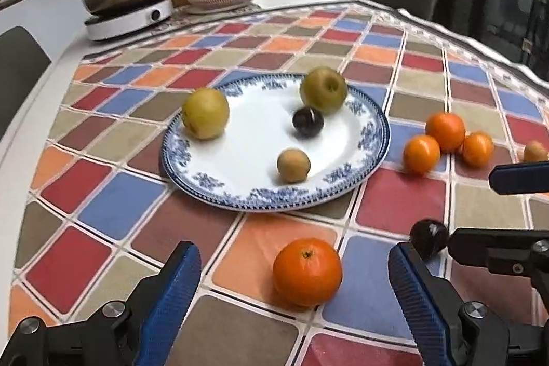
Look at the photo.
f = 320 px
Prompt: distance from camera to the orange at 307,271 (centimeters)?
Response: 16.4

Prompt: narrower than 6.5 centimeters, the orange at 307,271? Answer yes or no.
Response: Yes

